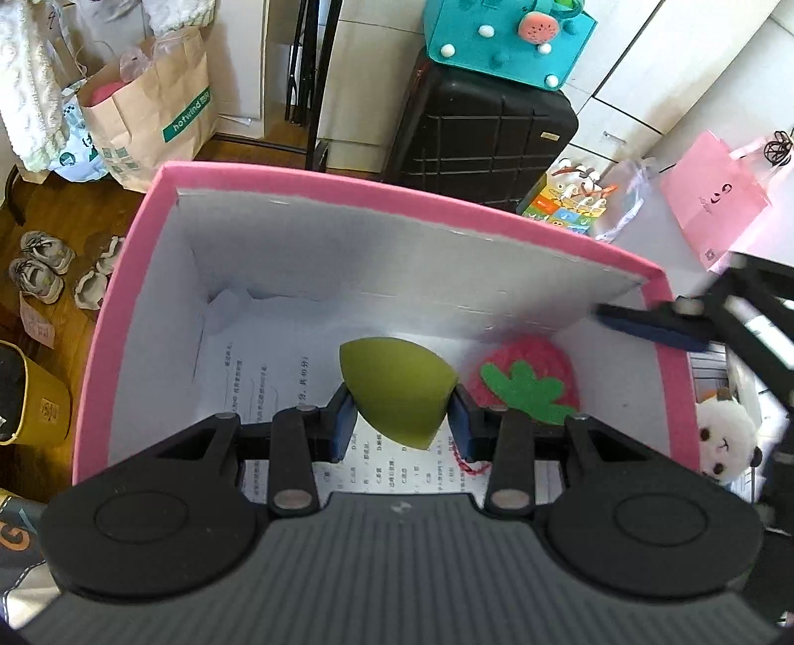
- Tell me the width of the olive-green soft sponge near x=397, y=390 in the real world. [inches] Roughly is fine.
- Side to side, the width of the olive-green soft sponge near x=397, y=390 is about 2 in.
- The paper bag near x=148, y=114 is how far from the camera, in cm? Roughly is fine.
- The camera is separated from the paper bag near x=148, y=114 by 55 cm.
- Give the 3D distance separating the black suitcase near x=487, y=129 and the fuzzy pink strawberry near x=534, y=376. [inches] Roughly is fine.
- The real-world distance between the black suitcase near x=487, y=129 and the fuzzy pink strawberry near x=534, y=376 is approximately 25 in.
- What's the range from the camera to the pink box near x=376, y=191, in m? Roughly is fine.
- In this image, the depth of the pink box near x=376, y=191 is roughly 0.11 m.
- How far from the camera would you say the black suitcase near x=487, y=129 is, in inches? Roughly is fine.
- The distance from the camera to the black suitcase near x=487, y=129 is 27 in.
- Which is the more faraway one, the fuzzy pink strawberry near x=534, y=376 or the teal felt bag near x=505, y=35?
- Of the pair the fuzzy pink strawberry near x=534, y=376 and the teal felt bag near x=505, y=35, the one farther out is the teal felt bag.
